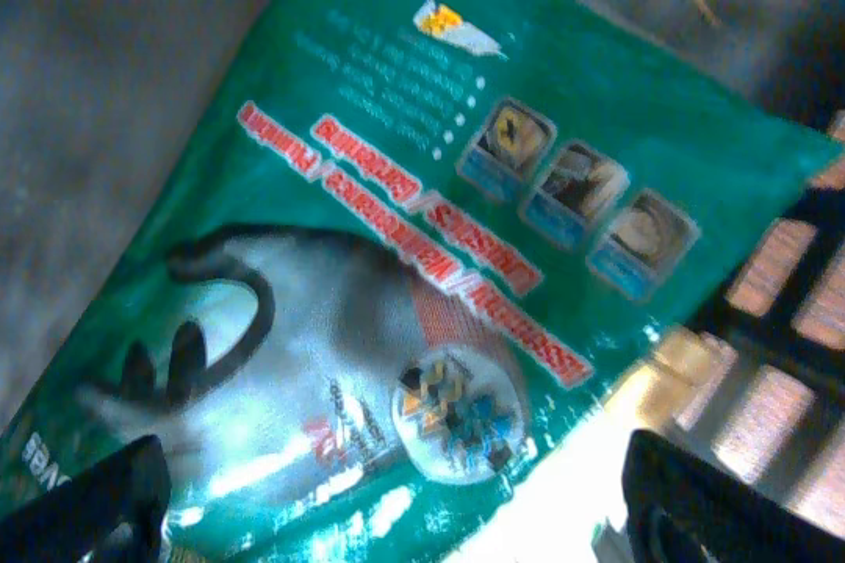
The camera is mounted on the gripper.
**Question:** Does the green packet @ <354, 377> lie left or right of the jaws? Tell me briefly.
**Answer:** Hmm, left.

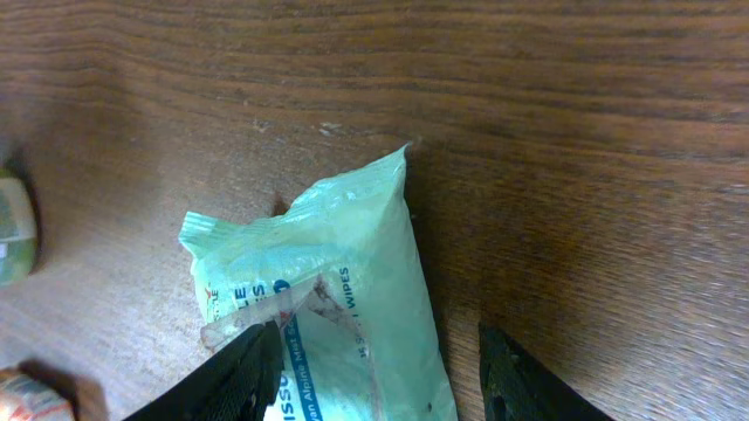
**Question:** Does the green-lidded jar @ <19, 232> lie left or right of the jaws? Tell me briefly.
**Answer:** Hmm, left.

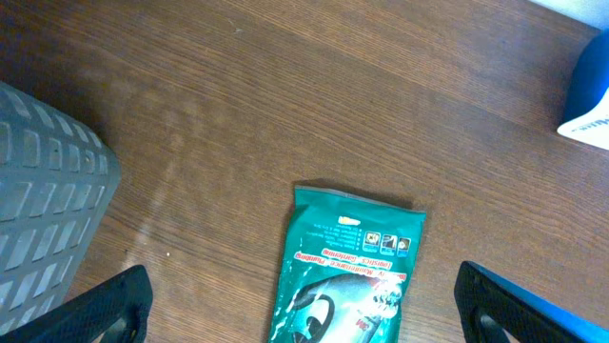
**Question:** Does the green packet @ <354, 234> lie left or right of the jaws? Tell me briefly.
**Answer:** Hmm, right.

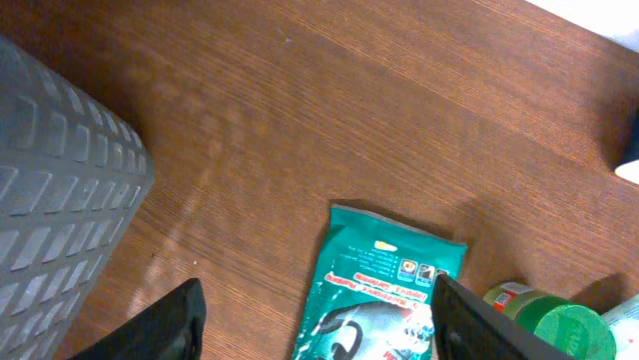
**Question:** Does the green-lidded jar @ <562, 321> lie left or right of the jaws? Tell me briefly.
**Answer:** Hmm, right.

